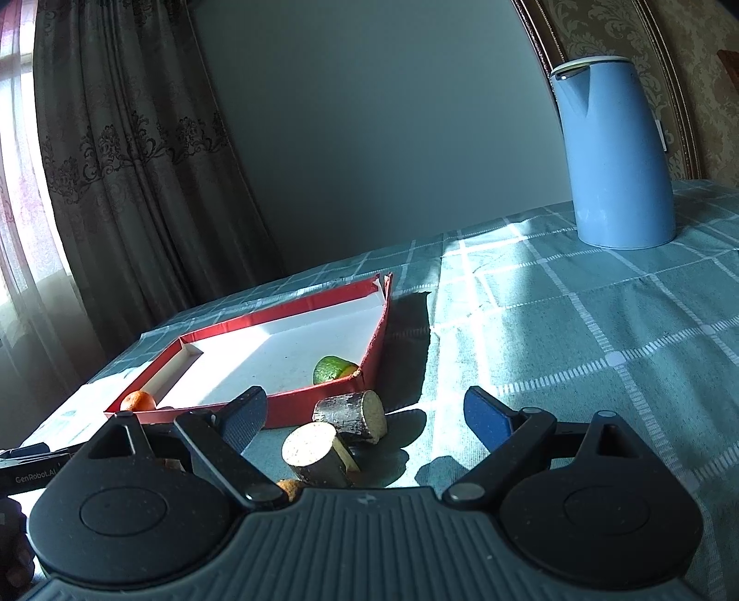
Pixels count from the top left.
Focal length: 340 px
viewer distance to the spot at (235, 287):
52.1 in
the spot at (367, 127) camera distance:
43.0 in
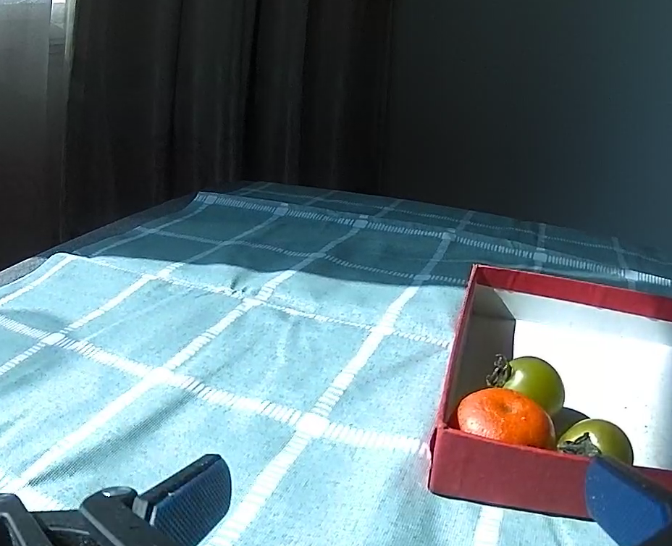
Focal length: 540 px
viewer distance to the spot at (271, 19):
37.6 in
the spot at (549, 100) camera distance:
44.0 in
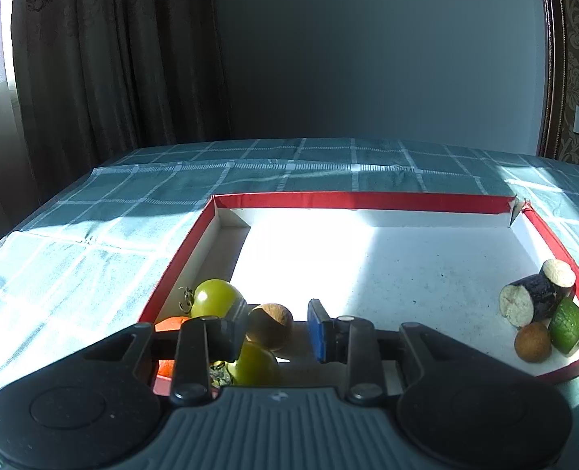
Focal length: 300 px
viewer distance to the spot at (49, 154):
24.1 in
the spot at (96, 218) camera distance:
13.0 in
